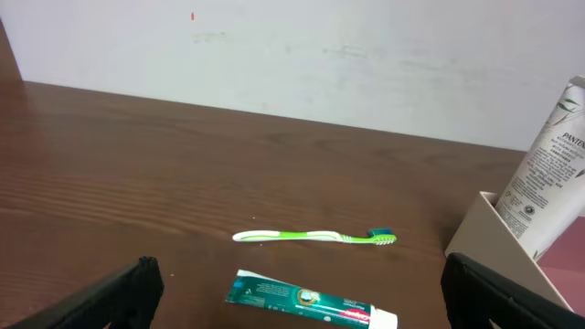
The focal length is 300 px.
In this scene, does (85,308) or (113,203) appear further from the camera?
(113,203)

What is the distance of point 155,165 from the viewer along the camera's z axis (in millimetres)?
413

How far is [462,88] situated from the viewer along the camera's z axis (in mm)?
565

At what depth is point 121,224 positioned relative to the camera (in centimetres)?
31.6

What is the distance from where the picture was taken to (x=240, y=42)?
53.7 centimetres

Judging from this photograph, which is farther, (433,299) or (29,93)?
(29,93)

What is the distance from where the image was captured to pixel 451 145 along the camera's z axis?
1.988ft

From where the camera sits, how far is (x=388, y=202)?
41.6 centimetres

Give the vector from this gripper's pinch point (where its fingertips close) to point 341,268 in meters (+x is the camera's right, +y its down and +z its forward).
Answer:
(0.049, 0.072, 0.211)

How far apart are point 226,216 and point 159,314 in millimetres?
129

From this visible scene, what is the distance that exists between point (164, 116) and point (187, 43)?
0.462 ft

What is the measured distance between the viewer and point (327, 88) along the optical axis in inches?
22.65

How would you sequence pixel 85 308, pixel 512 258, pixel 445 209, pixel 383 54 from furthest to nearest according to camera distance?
1. pixel 383 54
2. pixel 445 209
3. pixel 512 258
4. pixel 85 308

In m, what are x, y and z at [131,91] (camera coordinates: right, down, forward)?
(-0.331, -0.149, 0.595)

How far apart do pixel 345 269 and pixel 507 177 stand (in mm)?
402

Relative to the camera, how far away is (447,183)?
0.482 metres

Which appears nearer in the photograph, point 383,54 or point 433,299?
point 433,299

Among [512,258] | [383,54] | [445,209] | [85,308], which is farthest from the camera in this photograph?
[383,54]

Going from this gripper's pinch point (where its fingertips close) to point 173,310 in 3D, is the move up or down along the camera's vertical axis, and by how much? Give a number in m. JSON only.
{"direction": "down", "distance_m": 0.087}

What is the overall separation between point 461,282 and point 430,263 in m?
0.276

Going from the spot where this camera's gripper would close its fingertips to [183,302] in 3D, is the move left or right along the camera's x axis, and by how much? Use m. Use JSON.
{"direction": "left", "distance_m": 0.095}

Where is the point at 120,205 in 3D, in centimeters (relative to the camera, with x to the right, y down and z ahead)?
(-20.2, 4.6, 34.0)

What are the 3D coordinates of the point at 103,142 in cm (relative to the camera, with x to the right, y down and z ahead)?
(-29.0, -3.6, 44.6)

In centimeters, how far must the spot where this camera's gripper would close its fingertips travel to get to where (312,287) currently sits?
20.5

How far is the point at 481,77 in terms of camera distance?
0.552 metres

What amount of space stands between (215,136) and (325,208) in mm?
239

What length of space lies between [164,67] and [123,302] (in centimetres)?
57.7
